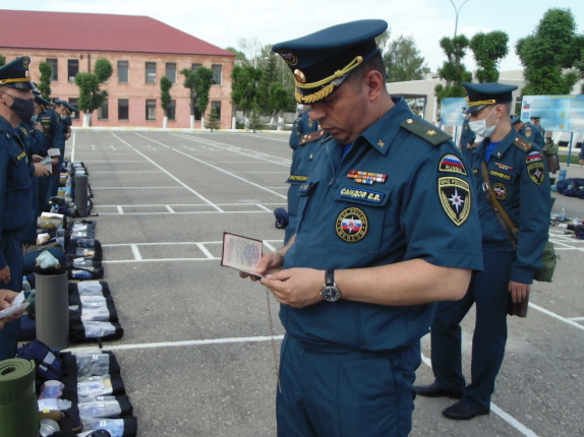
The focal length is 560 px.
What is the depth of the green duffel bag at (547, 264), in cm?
404.7
